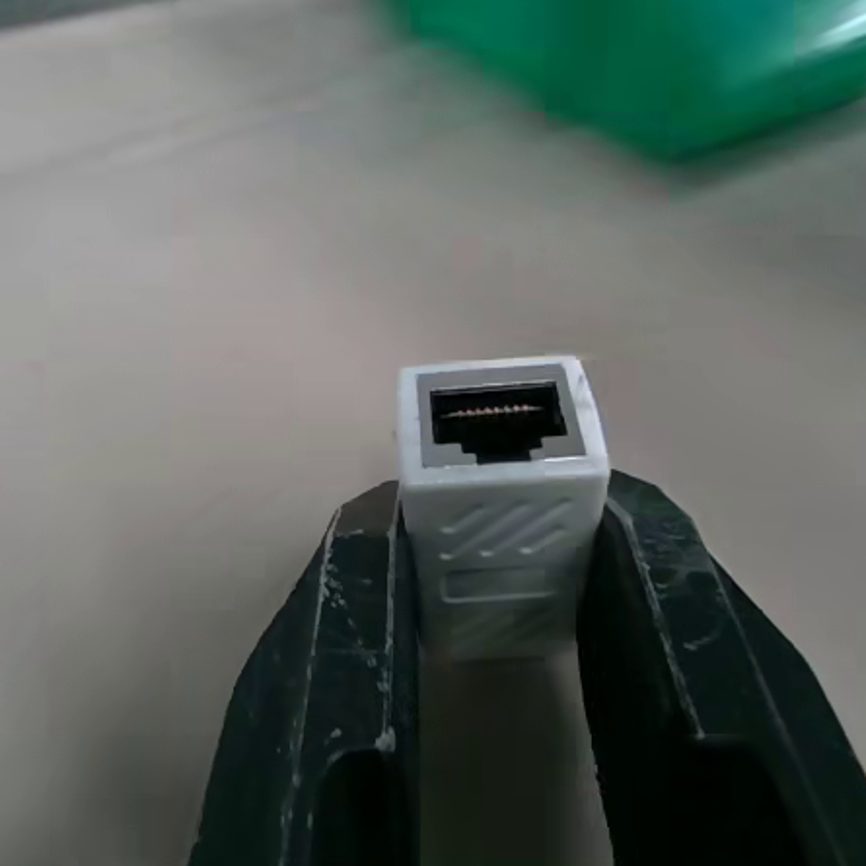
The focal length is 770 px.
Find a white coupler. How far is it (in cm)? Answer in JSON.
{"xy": [503, 499], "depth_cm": 7.6}
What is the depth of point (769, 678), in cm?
6.0
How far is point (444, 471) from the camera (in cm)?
7.5
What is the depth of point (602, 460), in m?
0.074
